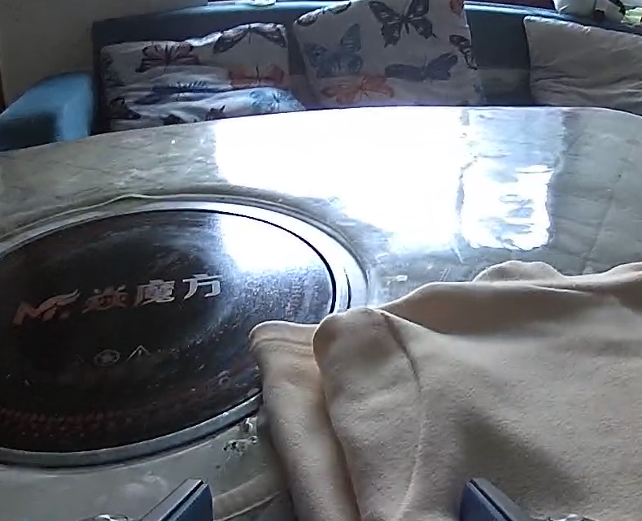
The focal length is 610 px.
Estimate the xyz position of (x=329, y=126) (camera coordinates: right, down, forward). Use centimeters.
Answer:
(0.8, -13.1, 58.0)

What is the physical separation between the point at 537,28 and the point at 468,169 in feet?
6.45

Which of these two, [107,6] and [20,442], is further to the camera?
[107,6]

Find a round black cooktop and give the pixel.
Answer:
(121, 328)

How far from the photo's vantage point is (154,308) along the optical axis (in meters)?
0.30

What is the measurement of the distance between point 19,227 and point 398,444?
1.098ft

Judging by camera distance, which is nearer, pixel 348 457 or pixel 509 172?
pixel 348 457

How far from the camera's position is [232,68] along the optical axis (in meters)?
1.86

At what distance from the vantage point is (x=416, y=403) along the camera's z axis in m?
0.19

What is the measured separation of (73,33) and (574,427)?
7.062ft

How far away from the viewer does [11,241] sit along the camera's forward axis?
1.234 ft

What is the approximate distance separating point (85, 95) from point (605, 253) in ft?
5.31

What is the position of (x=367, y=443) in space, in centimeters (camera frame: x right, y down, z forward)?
(1.4, 5.5, 17.7)

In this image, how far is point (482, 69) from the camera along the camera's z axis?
2145 millimetres

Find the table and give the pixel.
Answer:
(495,180)

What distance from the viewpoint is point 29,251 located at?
1.185ft

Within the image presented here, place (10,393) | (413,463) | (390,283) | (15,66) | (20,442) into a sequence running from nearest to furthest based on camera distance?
(413,463) → (20,442) → (10,393) → (390,283) → (15,66)

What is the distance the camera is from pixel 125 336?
0.28 metres

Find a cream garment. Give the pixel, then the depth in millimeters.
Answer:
[577, 392], 195 millimeters

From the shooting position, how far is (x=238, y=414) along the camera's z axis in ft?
0.74
